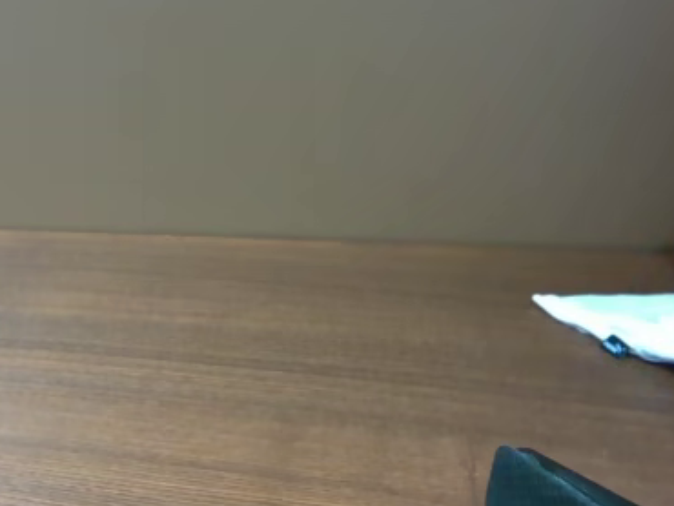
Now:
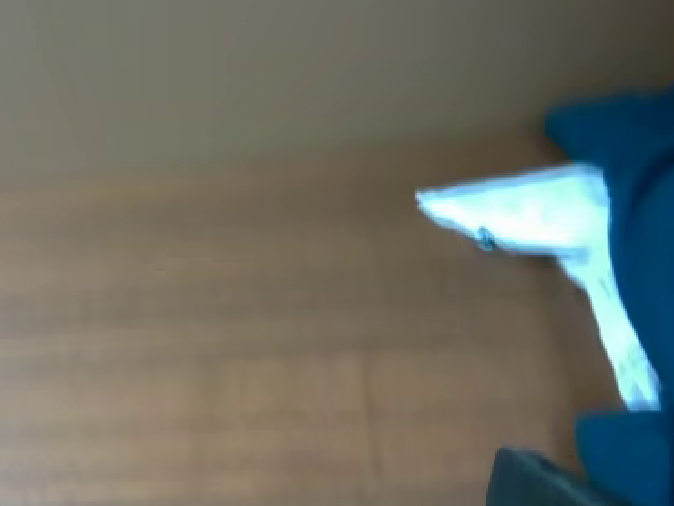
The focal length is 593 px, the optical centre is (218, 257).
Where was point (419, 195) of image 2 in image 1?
[537, 297]
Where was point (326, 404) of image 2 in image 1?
[422, 482]
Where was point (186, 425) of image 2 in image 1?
[256, 475]
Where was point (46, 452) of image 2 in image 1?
[97, 474]
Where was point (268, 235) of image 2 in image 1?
[365, 310]
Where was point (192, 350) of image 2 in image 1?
[271, 402]
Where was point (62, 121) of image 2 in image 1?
[172, 175]
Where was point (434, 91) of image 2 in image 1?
[556, 198]
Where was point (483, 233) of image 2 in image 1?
[613, 339]
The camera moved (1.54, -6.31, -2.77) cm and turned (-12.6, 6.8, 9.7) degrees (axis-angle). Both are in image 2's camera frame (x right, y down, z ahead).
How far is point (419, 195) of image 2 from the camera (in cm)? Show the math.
In image 1: (537, 297)
Lens distortion: small
Without the rotation = (537, 297) rotated by (12.6, -6.8, -9.7) degrees = (448, 121)
Disparity in y = 121 - 195 = -74 px
Pixels from centre = 121 - 257 = -136 px
Depth = (focal length × move down - pixels from centre × move ahead) / disparity = (593 × (-6.31) - (-136) × (-2.77)) / (-74) = (-3741.83 - 376.72) / (-74) = -4118.55 / (-74) = 55.7 cm
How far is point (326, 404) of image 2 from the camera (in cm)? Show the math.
In image 1: (422, 482)
Lens distortion: small
Without the rotation = (422, 482) rotated by (12.6, -6.8, -9.7) degrees = (359, 310)
Disparity in y = 310 - 404 = -94 px
Pixels from centre = 310 - 257 = 53 px
Depth = (focal length × move down - pixels from centre × move ahead) / disparity = (593 × (-6.31) - 53 × (-2.77)) / (-94) = (-3741.83 - (-146.81)) / (-94) = -3595.02 / (-94) = 38.2 cm
